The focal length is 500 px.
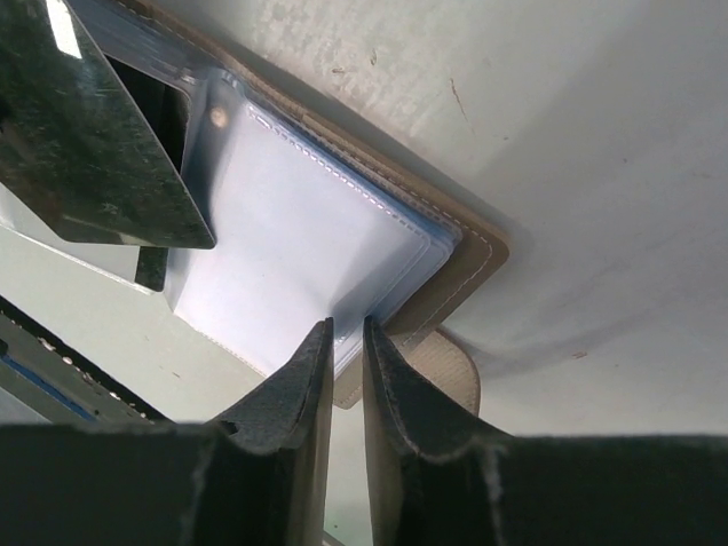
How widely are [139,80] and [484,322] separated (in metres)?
0.108

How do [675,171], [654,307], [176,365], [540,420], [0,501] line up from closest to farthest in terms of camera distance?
1. [0,501]
2. [675,171]
3. [654,307]
4. [540,420]
5. [176,365]

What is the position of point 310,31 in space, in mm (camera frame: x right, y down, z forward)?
(-11, -51, 104)

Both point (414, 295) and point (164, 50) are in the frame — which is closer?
point (164, 50)

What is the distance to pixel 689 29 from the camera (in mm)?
81

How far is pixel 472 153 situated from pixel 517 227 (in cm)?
2.1

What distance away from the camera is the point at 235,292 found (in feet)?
0.501

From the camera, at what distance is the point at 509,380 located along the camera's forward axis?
0.151 meters

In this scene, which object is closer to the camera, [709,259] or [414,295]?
[709,259]

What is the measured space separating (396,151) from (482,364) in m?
0.072

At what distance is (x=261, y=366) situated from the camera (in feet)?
0.566

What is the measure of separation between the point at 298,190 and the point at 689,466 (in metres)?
0.101

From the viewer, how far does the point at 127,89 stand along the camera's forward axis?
4.52 inches

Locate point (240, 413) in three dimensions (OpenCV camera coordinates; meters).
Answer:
(-0.020, 0.023, 0.079)

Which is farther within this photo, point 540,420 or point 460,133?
point 540,420

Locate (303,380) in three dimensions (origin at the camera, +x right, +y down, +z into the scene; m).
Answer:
(-0.012, 0.021, 0.095)

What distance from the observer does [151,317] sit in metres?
0.211

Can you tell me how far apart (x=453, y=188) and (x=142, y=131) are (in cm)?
7.4

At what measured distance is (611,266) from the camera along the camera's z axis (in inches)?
4.46

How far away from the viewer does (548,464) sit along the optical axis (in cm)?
3.1

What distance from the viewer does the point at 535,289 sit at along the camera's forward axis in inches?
4.94

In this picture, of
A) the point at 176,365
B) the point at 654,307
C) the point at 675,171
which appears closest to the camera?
the point at 675,171
